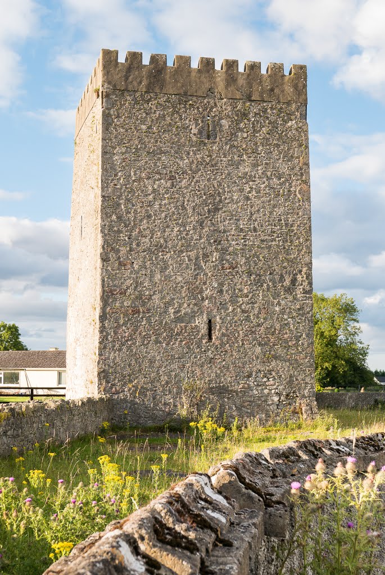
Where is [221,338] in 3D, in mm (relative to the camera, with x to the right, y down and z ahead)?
(705, 1241, 13547)

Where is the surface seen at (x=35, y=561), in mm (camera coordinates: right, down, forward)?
(-1066, 1856, 3805)

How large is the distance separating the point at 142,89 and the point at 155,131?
1127mm

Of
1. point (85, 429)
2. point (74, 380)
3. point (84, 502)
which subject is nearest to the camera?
point (84, 502)

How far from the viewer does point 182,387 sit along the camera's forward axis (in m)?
13.3

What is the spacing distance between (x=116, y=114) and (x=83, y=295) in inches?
188

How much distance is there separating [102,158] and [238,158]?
3393 mm

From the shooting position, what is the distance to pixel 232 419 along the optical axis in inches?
527

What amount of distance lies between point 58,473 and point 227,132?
383 inches

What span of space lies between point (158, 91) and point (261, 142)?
288 cm

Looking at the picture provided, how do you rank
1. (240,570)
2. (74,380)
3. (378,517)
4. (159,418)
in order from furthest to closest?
(74,380) → (159,418) → (378,517) → (240,570)

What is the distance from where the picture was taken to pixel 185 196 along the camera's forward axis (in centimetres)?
1384

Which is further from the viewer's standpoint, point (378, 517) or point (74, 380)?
point (74, 380)

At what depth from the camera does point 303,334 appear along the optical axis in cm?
1398

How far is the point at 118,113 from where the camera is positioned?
13.9m

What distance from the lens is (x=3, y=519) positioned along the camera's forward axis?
4504mm

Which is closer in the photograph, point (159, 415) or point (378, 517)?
point (378, 517)

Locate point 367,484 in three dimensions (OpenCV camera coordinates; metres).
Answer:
(0.93, 1.05, 2.98)

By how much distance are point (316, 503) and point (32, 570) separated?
2.02 m

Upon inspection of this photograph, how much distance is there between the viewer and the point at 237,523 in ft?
8.02

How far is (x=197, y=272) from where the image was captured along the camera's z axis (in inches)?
536

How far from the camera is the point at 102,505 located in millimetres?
4559

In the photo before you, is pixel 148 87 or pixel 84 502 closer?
pixel 84 502
